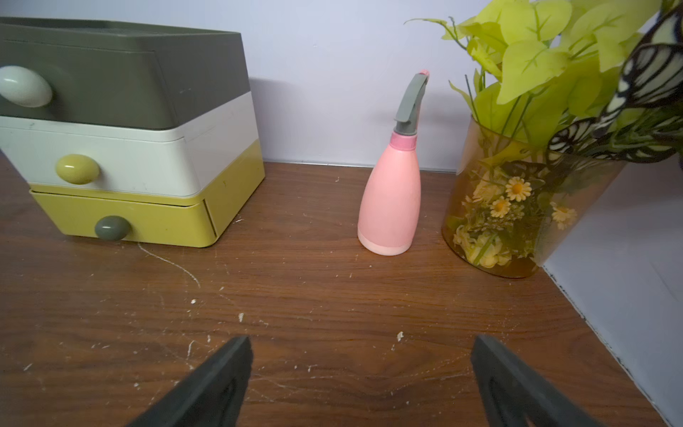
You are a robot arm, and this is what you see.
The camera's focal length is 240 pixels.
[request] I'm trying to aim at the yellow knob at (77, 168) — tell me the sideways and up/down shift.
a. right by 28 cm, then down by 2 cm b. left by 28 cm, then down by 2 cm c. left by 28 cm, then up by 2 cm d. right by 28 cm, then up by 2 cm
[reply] c. left by 28 cm, then up by 2 cm
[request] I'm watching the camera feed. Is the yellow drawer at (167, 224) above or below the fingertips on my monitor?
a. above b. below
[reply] a. above
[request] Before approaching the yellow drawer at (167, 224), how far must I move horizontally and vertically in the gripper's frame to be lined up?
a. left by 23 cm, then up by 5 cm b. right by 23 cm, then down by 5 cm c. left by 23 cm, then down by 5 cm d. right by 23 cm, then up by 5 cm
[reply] c. left by 23 cm, then down by 5 cm
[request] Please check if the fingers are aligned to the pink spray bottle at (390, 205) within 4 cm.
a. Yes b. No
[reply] b. No
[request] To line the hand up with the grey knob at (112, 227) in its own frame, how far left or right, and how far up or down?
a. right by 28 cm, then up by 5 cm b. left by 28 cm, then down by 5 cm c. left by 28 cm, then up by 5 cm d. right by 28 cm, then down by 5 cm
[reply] b. left by 28 cm, then down by 5 cm
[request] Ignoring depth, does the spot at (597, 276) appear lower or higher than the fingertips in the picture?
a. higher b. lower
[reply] a. higher
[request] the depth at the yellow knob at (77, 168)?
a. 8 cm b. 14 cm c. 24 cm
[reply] c. 24 cm
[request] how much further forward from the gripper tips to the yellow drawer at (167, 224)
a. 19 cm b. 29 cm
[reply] a. 19 cm
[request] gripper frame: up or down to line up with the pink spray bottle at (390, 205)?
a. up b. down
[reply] b. down
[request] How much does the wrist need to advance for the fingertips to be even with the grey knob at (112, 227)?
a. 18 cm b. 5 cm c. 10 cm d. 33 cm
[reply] a. 18 cm
